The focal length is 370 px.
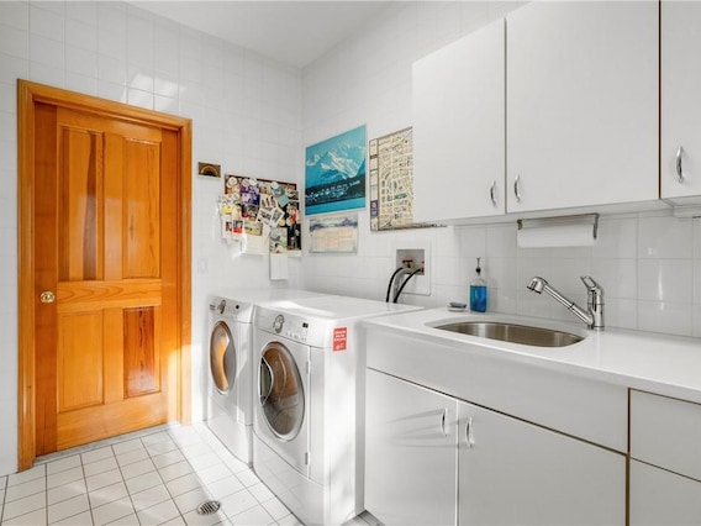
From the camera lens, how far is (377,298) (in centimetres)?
253

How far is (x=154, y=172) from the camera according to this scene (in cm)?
262

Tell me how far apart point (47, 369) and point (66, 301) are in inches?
16.1

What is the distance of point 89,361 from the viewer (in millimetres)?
2380

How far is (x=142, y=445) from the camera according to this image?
2.38m

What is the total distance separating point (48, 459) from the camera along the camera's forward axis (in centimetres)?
218

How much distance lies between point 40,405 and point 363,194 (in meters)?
2.35

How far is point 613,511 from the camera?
934 millimetres

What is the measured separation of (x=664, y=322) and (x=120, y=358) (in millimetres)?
2935

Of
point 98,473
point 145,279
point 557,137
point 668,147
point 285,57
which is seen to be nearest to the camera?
point 668,147

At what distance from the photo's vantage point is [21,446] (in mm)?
2074

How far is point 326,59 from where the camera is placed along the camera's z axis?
296 cm

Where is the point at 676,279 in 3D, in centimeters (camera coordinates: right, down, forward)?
(118, 6, 133)

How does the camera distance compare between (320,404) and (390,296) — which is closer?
(320,404)

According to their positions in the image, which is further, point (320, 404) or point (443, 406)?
point (320, 404)

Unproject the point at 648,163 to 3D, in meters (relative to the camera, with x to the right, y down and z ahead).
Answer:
(0.88, -0.30, 1.09)

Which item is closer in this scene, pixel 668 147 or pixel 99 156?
pixel 668 147

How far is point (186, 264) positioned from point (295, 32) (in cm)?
184

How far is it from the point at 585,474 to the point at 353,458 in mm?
976

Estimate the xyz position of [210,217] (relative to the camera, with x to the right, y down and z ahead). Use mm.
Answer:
(-1024, -331, 2746)

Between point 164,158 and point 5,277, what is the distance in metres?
1.16

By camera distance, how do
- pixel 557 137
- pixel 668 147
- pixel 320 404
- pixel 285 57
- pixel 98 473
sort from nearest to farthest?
pixel 668 147 < pixel 557 137 < pixel 320 404 < pixel 98 473 < pixel 285 57

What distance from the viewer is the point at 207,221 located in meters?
2.73
